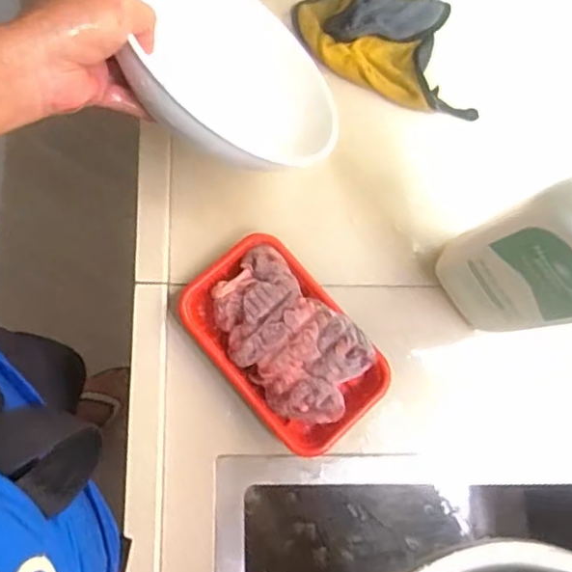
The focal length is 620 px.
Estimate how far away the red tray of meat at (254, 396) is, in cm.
52.9
